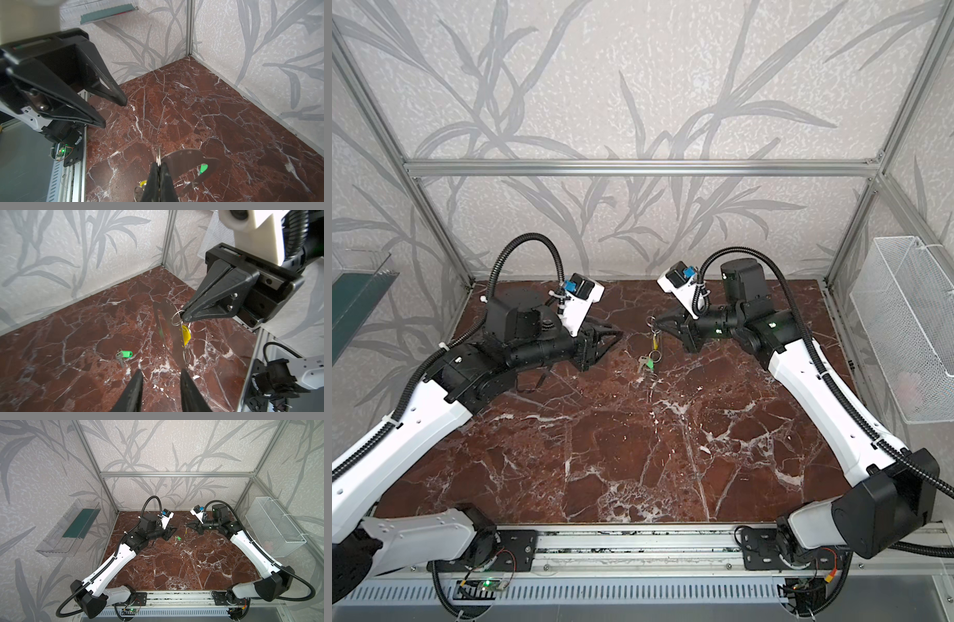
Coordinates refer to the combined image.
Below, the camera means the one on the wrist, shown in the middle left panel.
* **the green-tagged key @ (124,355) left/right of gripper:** left
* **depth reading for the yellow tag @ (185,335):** 15.4 cm
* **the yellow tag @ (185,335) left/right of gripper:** right
